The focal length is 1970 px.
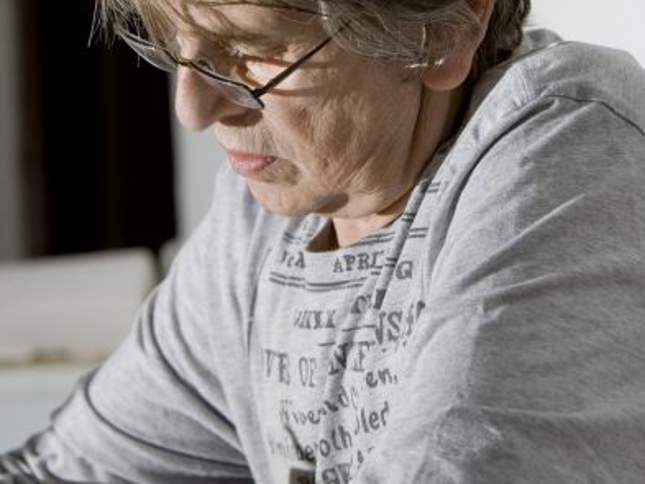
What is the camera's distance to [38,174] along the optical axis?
4.11 meters

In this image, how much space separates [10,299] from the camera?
9.06ft

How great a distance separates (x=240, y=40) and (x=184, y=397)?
339 millimetres

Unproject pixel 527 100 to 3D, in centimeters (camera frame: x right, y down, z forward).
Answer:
(12, -8, 118)

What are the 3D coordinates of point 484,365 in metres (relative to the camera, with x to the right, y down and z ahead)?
(0.09, 0.06, 1.05)

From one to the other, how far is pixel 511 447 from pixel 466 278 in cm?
13

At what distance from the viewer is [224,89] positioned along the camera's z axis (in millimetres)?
1242

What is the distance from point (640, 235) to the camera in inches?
43.6

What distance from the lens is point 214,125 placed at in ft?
4.16

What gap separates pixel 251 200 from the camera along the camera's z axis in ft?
4.78

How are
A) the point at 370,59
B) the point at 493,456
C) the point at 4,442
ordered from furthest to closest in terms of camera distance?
the point at 4,442 → the point at 370,59 → the point at 493,456

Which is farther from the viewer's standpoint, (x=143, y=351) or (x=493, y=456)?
(x=143, y=351)

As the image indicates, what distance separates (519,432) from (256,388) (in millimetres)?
385

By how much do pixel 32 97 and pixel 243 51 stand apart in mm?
2926

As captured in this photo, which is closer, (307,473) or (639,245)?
(639,245)

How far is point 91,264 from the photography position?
2744mm

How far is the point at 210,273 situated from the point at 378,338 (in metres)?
0.23

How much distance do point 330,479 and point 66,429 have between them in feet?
0.97

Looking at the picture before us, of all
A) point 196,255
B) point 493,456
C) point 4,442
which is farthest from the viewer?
point 4,442

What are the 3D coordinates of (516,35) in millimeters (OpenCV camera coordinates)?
(129, -138, 1328)

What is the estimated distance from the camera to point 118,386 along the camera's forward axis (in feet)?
4.91

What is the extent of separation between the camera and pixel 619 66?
3.93ft
